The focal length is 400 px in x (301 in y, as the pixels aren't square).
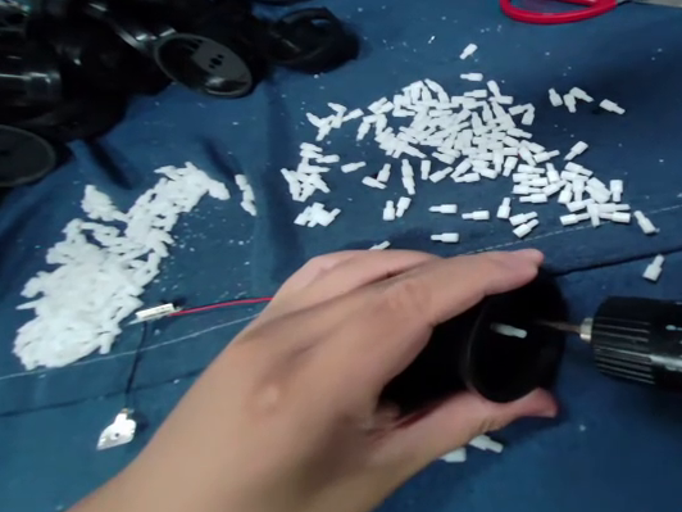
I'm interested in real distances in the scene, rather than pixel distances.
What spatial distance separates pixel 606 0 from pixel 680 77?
0.09 metres

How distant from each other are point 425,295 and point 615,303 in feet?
0.20

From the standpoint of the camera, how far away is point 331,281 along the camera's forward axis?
17.7 centimetres

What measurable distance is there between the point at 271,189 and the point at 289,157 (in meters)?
0.03

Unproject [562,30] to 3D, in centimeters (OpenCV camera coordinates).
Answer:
(12.0, -17.3, 18.2)

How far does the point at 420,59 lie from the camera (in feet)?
0.76

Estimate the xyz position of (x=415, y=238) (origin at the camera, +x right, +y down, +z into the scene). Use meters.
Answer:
(0.036, -0.010, 0.215)

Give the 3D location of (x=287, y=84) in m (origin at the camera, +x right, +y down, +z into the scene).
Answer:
(-0.040, -0.155, 0.284)

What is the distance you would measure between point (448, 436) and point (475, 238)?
0.10m

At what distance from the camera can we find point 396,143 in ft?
0.75

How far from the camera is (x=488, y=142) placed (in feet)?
0.65

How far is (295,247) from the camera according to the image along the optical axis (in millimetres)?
255

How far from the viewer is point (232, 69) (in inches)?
11.38

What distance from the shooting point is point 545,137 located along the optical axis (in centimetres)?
18.2

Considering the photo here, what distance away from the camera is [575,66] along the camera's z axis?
17.5cm

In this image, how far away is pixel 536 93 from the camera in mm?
186

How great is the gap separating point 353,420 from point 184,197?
22.7 centimetres
